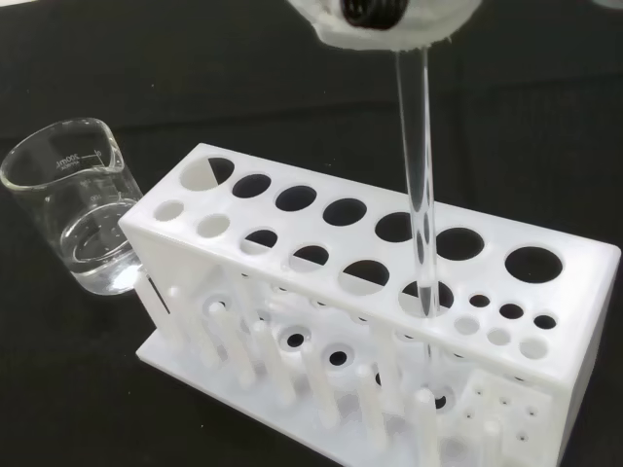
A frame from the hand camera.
From the viewpoint of this photo, the white test tube rack at [370, 292] is 249 millimetres away.
From the viewpoint of this photo, the spot at [210, 17] is 685 millimetres away.
From the viewpoint of this photo, the spot at [128, 357] is 363 millimetres away.
From the viewpoint of this photo, the spot at [35, 417] is 345 millimetres away.
From the viewpoint of this photo, the spot at [29, 270] is 436 millimetres away.
From the viewpoint of this photo, the spot at [278, 53] is 598 millimetres away.
